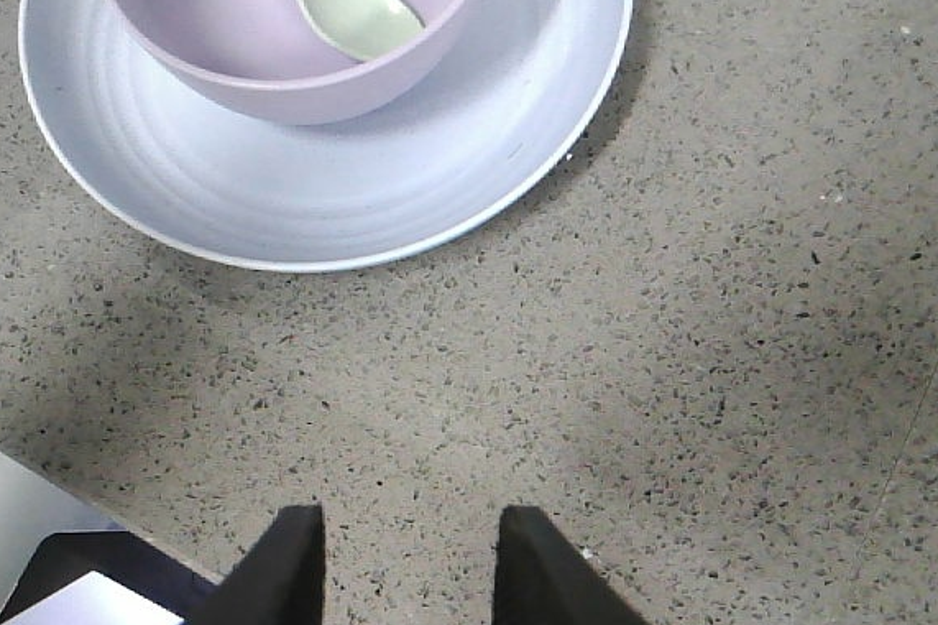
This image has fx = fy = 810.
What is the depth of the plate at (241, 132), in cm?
27.5
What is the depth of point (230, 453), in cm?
27.1
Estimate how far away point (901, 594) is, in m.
0.245
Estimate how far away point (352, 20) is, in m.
0.313
